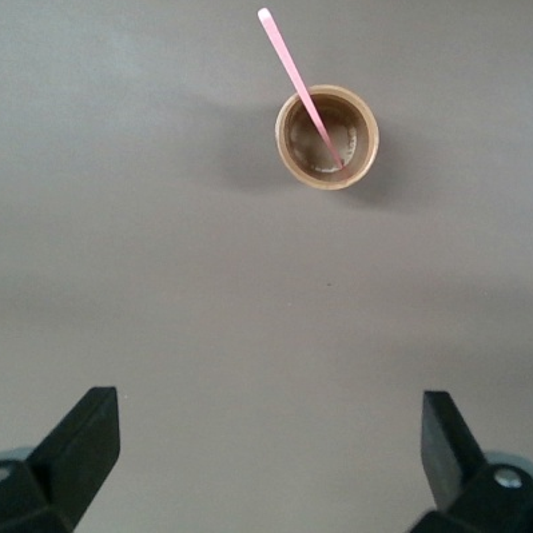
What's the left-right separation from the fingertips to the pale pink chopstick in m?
Left by 0.014 m.
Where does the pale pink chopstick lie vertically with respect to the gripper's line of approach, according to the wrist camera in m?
Up by 0.161 m.
